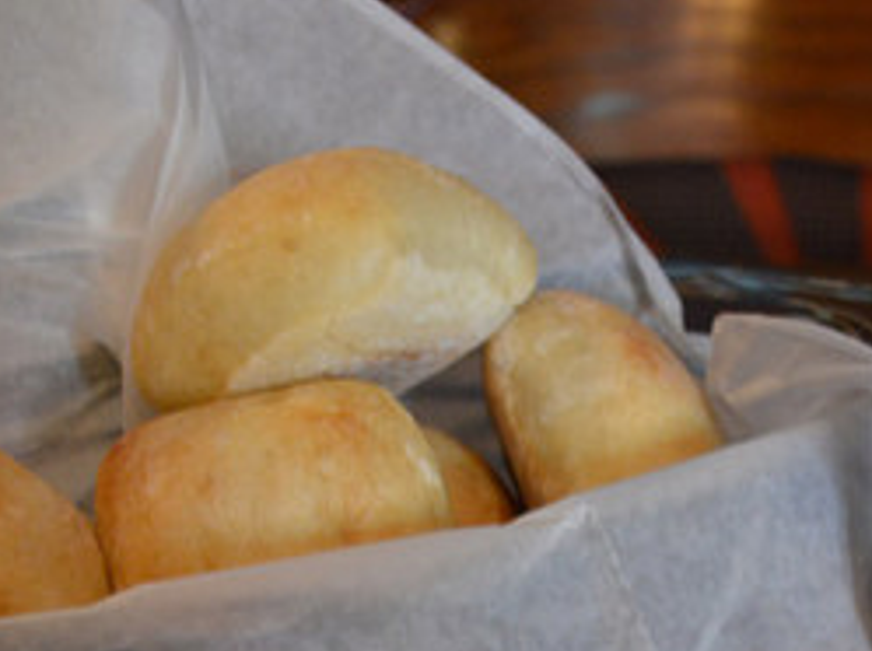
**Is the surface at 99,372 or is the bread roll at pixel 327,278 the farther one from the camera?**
The surface at 99,372 sits farther back.

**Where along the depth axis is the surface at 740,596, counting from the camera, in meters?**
Its depth is about 0.526 m.

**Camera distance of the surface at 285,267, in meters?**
About 0.565 m from the camera.

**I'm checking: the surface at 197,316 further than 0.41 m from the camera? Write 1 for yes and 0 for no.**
1

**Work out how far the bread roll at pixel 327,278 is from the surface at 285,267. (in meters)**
Just about 0.009 m.

